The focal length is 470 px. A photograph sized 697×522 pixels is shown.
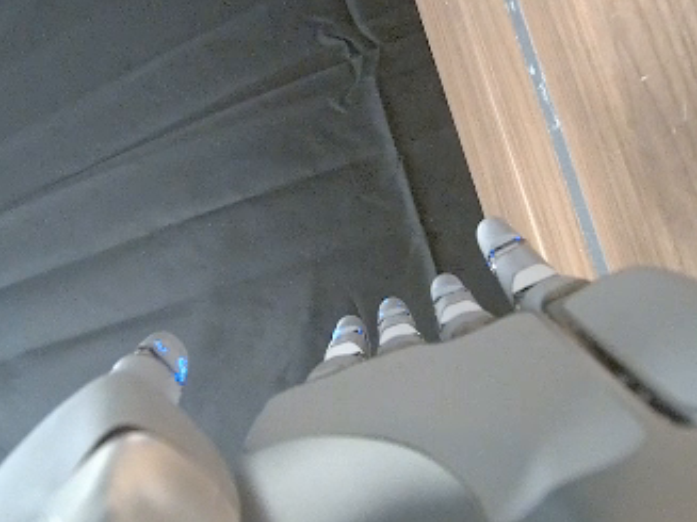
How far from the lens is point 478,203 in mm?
534

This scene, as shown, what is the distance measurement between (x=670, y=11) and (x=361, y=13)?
434mm

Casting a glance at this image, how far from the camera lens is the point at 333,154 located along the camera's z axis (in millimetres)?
540

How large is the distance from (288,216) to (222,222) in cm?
8.0

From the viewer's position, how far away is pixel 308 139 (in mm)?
543

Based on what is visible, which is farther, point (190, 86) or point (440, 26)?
point (190, 86)

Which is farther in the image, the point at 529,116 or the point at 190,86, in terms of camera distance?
the point at 190,86

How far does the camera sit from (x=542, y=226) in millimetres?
354

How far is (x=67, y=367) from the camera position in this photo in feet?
1.855

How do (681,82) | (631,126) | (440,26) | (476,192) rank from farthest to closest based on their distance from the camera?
1. (476,192)
2. (440,26)
3. (631,126)
4. (681,82)

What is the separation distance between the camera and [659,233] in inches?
8.23

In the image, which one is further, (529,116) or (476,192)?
(476,192)

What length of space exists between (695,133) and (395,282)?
383 mm

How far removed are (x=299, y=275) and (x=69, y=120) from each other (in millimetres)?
349

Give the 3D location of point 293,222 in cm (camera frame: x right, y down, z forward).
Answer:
(-6.5, -4.2, 54.3)

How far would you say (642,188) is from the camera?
211mm

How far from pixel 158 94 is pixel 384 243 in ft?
1.059

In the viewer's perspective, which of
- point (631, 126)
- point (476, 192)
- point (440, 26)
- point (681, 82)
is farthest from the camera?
point (476, 192)

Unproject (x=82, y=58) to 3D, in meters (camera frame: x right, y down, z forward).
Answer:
(-0.341, -0.238, 0.575)

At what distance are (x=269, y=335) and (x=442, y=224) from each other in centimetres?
22.7

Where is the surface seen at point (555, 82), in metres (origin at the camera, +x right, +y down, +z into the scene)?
(0.111, -0.089, 0.258)

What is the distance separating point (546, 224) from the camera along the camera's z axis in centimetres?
34.4

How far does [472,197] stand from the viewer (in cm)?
53.4
